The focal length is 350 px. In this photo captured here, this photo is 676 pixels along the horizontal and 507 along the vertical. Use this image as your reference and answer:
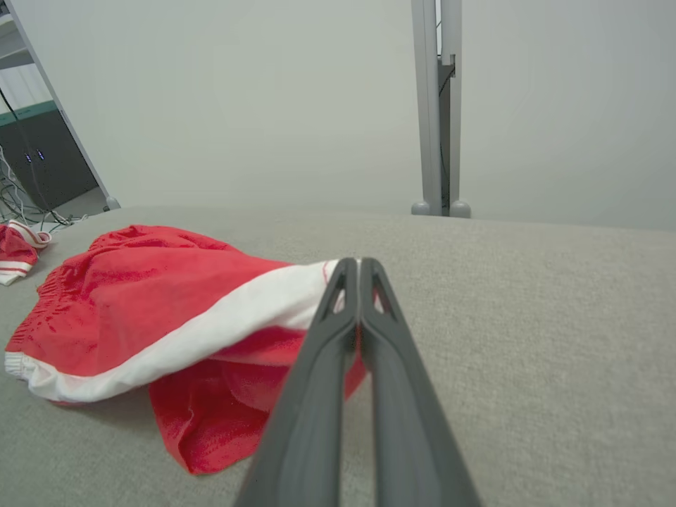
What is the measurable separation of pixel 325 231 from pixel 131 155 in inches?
33.33

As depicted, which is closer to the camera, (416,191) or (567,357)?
(567,357)

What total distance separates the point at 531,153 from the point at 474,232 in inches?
12.83

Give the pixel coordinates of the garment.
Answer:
(147,302)

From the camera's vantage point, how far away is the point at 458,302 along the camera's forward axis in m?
0.251

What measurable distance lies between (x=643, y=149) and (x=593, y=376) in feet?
1.627

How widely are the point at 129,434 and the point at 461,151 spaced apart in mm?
604

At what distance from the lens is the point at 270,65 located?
0.672 meters

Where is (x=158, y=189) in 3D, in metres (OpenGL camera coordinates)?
(-0.513, 0.184, -1.020)

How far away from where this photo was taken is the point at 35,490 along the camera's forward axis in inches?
7.70

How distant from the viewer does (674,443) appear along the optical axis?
14.7 centimetres

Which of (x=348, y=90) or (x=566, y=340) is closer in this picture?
(x=566, y=340)

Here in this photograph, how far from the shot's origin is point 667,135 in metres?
0.458

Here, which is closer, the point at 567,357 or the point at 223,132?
the point at 567,357

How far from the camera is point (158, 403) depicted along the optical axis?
0.208m

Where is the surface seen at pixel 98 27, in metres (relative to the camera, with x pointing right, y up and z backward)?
(-0.547, 0.517, -0.791)

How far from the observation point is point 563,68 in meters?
0.478

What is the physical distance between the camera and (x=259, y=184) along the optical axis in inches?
33.12
